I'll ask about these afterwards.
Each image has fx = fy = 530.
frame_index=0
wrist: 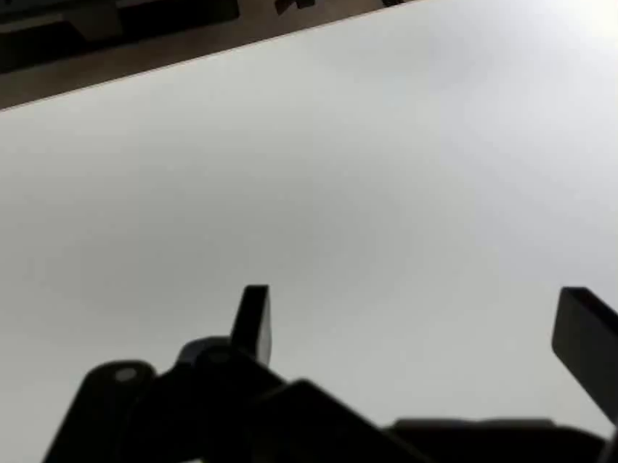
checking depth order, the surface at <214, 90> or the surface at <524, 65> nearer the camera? surface at <214, 90>
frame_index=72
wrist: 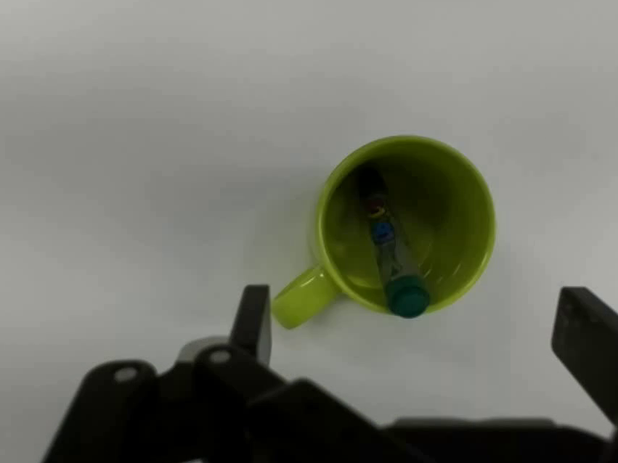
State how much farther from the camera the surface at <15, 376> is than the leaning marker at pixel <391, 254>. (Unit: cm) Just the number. 5.8
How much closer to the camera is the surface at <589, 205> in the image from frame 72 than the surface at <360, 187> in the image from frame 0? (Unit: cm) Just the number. 32.1
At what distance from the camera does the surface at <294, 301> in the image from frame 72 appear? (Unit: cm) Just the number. 25.4
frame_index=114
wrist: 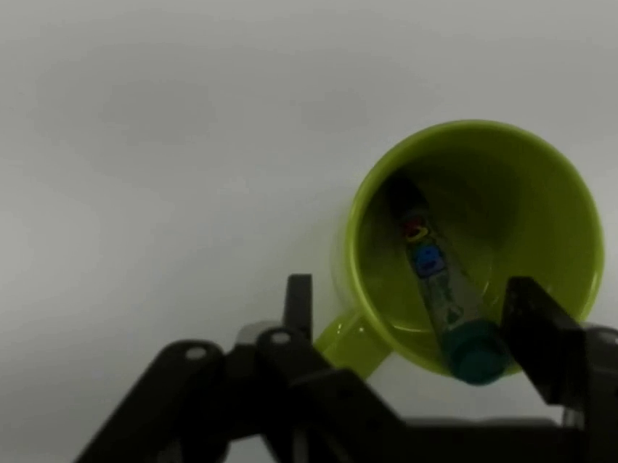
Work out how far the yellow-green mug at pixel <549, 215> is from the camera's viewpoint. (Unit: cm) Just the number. 19.1
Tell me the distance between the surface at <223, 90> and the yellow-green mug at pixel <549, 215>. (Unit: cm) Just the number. 16.4
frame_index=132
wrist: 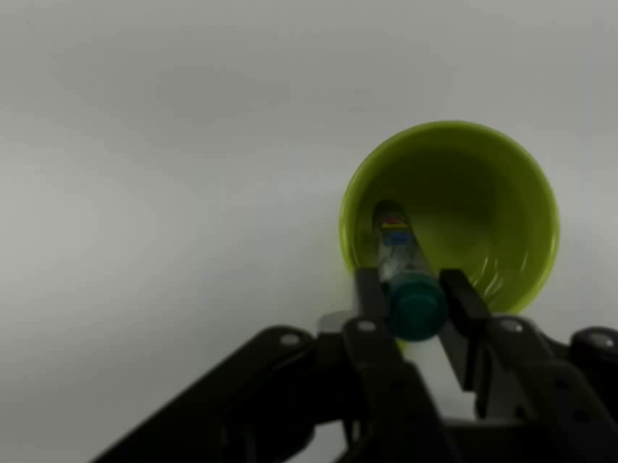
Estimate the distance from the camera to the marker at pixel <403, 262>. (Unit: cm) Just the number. 16.5
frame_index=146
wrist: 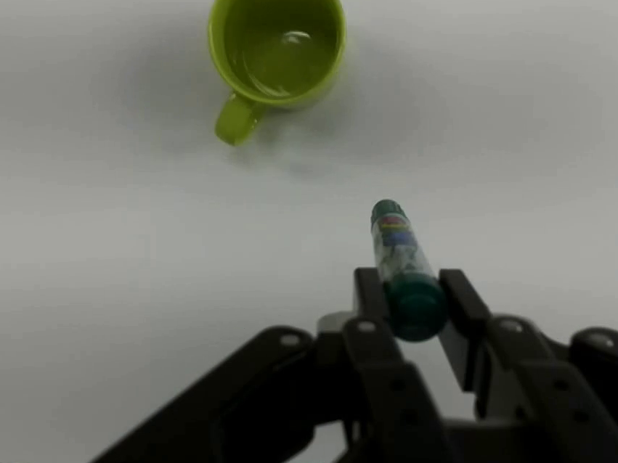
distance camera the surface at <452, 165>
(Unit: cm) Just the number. 42.6
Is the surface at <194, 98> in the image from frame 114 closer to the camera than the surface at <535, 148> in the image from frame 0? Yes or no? Yes
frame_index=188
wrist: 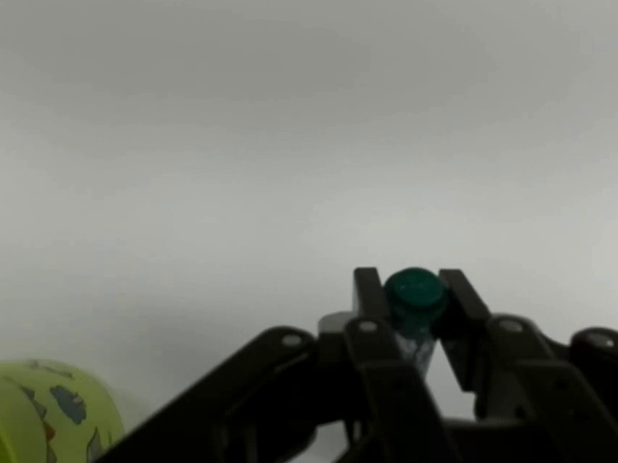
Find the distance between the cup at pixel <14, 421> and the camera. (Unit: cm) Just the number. 16.7
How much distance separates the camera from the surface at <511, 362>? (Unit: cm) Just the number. 10.7
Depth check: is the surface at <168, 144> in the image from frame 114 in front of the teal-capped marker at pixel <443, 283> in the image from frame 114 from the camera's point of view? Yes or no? No
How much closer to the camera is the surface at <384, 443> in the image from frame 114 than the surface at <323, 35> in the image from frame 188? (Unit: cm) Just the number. 20.2
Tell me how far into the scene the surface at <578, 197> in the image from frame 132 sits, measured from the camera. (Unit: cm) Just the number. 29.5
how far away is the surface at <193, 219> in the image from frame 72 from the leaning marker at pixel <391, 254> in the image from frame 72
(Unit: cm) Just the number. 13.2
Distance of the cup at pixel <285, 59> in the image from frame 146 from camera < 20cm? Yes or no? No
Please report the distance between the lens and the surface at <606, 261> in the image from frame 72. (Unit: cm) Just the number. 34.6
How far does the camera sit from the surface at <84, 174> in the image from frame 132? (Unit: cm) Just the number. 31.7
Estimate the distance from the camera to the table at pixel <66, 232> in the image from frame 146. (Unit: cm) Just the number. 45.3
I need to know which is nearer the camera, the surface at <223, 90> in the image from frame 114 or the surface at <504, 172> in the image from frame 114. surface at <504, 172> in the image from frame 114
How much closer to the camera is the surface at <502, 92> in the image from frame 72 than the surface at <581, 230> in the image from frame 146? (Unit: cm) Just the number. 8.3
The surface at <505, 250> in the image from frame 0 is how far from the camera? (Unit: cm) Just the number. 74.8
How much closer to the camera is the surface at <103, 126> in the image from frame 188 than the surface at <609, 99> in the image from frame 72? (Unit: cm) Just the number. 7.9
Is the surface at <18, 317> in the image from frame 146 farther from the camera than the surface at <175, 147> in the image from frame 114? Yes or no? Yes
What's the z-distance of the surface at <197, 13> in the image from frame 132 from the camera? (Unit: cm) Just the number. 32.1
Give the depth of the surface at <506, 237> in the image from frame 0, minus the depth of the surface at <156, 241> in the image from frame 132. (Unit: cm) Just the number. 43.4
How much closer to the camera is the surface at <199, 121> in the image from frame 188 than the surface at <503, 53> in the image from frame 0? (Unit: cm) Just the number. 40.4
